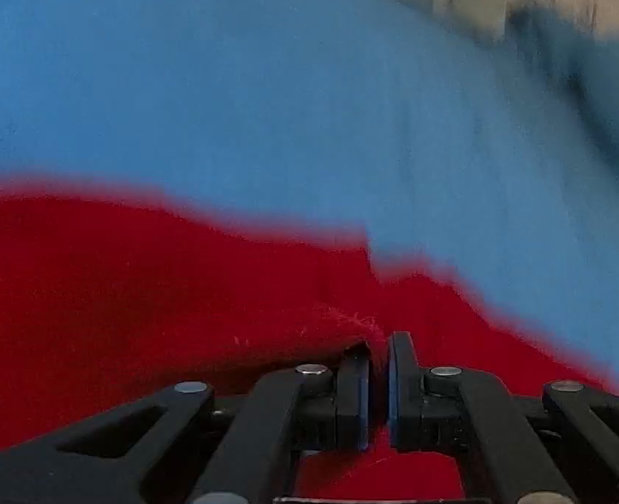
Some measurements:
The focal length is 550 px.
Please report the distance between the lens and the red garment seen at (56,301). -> Approx. 215 mm.
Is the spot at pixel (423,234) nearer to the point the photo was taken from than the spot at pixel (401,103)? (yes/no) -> Yes.
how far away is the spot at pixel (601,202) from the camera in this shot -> Approx. 644 mm.
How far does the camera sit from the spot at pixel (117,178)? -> Approx. 290 mm.
